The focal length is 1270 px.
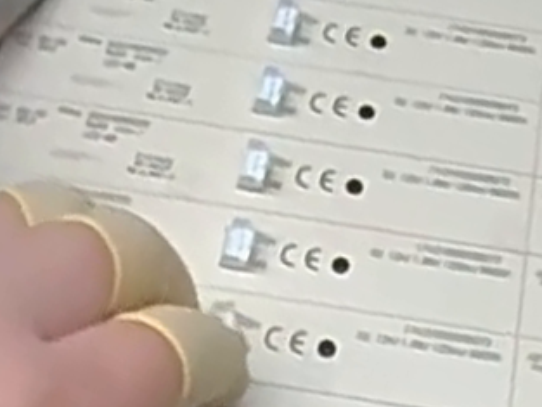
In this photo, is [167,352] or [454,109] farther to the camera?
[454,109]

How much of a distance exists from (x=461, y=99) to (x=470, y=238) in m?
0.036

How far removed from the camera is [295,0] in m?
0.312

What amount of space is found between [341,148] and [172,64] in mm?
46

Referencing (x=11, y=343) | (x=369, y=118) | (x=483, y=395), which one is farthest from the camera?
(x=369, y=118)

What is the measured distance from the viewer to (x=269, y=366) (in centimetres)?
27.5

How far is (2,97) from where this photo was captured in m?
0.303

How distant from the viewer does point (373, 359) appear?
275 mm

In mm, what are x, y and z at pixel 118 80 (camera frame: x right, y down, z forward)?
(-36, -29, 305)

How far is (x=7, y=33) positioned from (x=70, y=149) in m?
0.033

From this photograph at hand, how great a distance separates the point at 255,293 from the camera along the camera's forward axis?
0.281 metres

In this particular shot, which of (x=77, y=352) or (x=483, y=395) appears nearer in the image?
(x=77, y=352)

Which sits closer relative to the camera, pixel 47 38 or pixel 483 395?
pixel 483 395

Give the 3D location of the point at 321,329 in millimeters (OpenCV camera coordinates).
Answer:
(11, 28, 278)

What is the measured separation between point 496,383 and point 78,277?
0.102 metres

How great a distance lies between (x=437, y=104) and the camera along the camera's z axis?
0.302 metres

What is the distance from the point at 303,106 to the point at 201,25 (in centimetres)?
3.4

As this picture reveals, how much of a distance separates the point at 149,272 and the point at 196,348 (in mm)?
16

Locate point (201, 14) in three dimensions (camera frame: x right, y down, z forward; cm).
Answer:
(-1.7, -4.6, 31.4)

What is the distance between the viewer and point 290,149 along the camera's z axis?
0.971 feet

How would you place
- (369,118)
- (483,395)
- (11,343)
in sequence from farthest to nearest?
(369,118) > (483,395) > (11,343)

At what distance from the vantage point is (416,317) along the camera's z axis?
279 millimetres

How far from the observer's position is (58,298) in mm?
210
